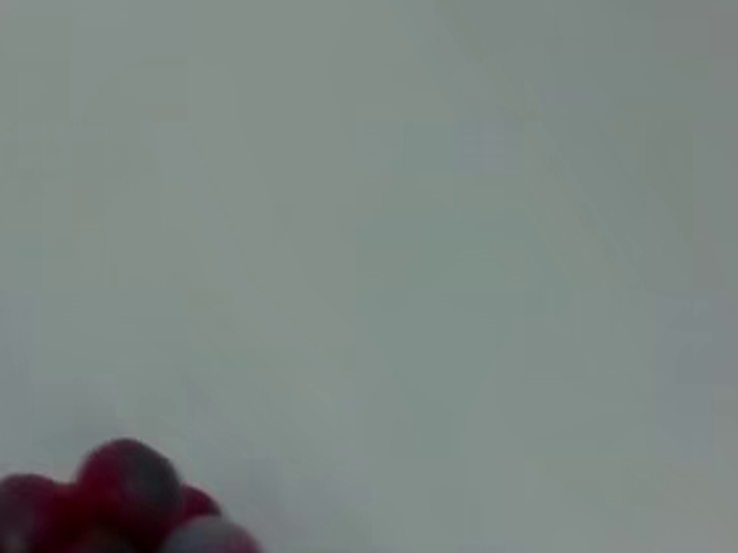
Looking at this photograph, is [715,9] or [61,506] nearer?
[61,506]

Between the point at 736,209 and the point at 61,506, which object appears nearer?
the point at 61,506

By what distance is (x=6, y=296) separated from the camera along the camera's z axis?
30.2cm

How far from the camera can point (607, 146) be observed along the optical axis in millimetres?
329

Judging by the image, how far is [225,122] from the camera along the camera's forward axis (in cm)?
32.5

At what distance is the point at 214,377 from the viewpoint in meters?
0.298

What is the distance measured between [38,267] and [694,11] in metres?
0.147

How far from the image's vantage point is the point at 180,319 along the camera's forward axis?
0.994ft

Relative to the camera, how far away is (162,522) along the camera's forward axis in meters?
0.246

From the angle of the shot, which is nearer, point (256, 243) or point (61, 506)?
point (61, 506)

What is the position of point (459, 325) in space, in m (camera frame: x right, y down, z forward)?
(0.017, 0.009, 0.307)

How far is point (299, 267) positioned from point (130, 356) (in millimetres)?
37

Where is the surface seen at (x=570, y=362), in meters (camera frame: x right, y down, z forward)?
(0.037, 0.016, 0.306)

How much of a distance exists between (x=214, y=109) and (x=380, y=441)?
3.12 inches

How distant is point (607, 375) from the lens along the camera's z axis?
0.305 m

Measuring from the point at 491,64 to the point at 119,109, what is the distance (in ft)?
0.253

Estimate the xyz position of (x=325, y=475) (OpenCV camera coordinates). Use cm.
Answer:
(-0.8, 3.6, 29.1)

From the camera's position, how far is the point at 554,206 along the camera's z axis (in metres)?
0.321

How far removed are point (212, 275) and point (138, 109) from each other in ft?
0.137

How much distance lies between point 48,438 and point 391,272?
0.073 metres

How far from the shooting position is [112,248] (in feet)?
1.013
